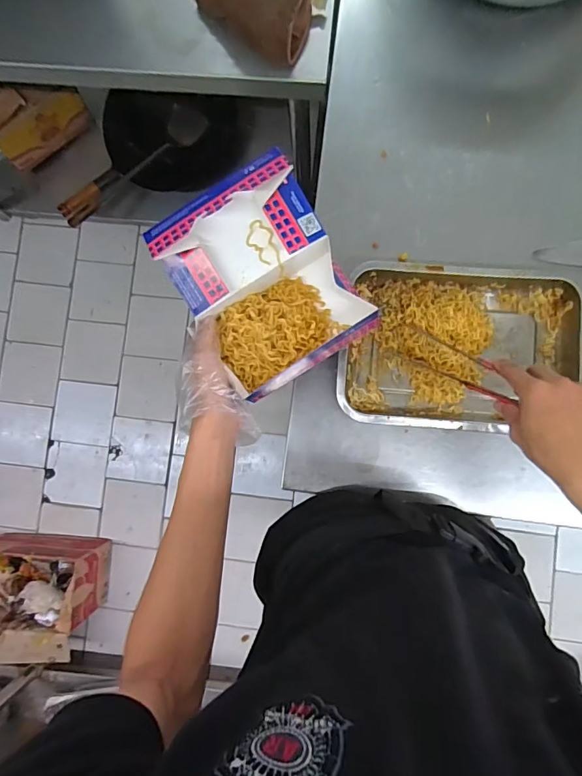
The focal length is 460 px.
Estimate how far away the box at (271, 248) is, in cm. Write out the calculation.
Opposite edges: (210, 187), (321, 362)
True span ≈ 23.7 cm
Apparent span = √((321 - 210)² + (362 - 187)²) = 207 px
Depth = focal length · true span / apparent span = 460 · 23.7 / 207 = 52.7 cm
